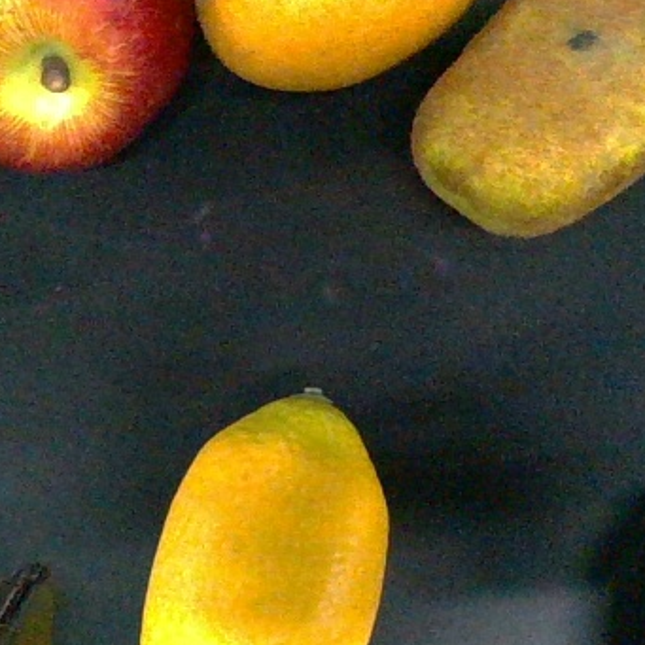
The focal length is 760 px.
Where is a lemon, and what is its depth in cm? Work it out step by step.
Location: (267, 570)
Edge pixels: (157, 544), (379, 599)
Apparent size = sqrt((379 - 157)^2 + (599 - 544)^2) = 229 px
Physical size: about 5.1 cm
Distance = focal length * physical size / apparent size = 760 * 5.1 / 229 = 16.9 cm
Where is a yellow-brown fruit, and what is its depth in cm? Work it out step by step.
Location: (557, 93)
Edge pixels: (482, 26), (644, 174)
Apparent size = sqrt((644 - 482)^2 + (174 - 26)^2) = 219 px
Physical size: about 5.4 cm
Distance = focal length * physical size / apparent size = 760 * 5.4 / 219 = 18.7 cm
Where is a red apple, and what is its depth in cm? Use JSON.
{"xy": [33, 57], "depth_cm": 17.8}
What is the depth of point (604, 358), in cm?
20.0
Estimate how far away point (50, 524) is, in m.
0.213
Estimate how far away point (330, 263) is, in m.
0.214
